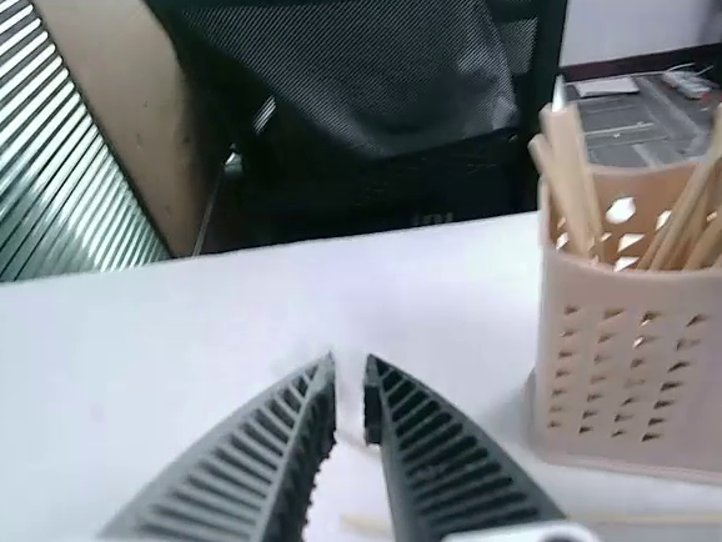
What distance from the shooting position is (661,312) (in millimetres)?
233

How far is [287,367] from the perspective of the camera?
0.402 m

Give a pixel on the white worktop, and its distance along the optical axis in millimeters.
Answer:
(118, 339), 450 millimeters

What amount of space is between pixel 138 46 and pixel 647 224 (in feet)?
3.732

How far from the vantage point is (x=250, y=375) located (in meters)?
0.402

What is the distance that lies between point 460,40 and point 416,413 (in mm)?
618

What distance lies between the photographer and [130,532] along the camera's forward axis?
82mm

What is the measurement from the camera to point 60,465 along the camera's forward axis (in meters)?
0.367

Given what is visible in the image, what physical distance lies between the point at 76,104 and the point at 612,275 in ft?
3.244

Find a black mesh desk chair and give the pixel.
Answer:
(367, 76)

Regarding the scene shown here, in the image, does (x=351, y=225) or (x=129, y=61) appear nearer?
(x=351, y=225)

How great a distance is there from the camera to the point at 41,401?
412 millimetres

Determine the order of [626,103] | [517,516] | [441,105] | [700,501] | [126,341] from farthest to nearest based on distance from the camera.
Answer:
[626,103] → [441,105] → [126,341] → [700,501] → [517,516]

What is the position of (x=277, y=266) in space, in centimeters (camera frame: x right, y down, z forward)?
(-7.3, -0.4, 49.3)

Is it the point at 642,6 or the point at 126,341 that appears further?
the point at 642,6

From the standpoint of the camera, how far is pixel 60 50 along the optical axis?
930 mm

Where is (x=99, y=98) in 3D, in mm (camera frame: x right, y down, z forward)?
(-472, -312, 1025)

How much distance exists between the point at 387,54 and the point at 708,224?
50.3 centimetres

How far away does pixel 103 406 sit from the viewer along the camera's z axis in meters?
0.399
